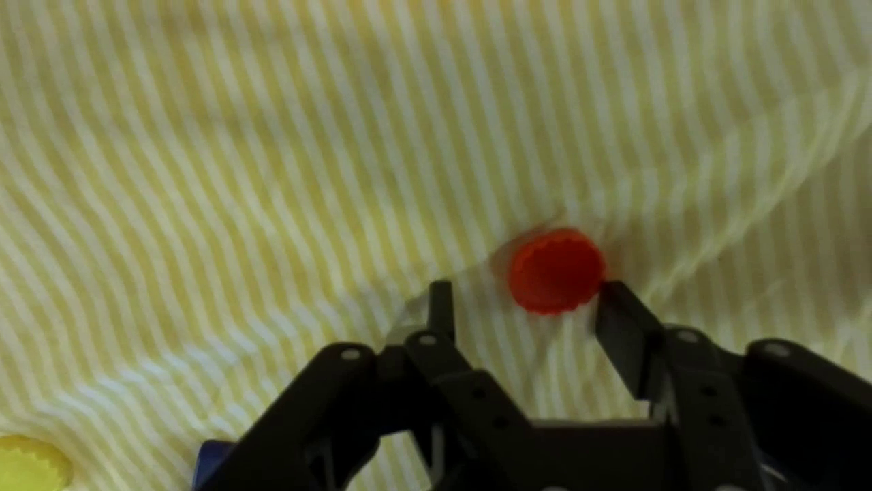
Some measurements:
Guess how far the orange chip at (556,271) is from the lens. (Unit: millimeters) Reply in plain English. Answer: Estimated at 161 mm.
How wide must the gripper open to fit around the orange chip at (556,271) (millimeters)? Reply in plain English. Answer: The orange chip at (556,271): about 31 mm.
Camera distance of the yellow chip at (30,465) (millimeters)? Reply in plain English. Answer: I'd estimate 184 mm.
